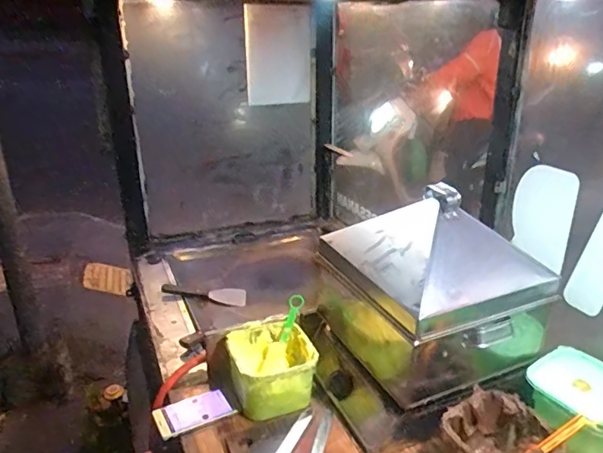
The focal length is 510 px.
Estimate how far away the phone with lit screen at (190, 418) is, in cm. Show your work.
Edges: (156, 427), (228, 400)
True size ≈ 13.2 cm
Size in the image = sqrt((228 - 156)^2 + (427 - 400)^2) = 77 px
Distance from the camera = focal length * true size / size in the image = 510 * 13.2 / 77 = 87.4 cm
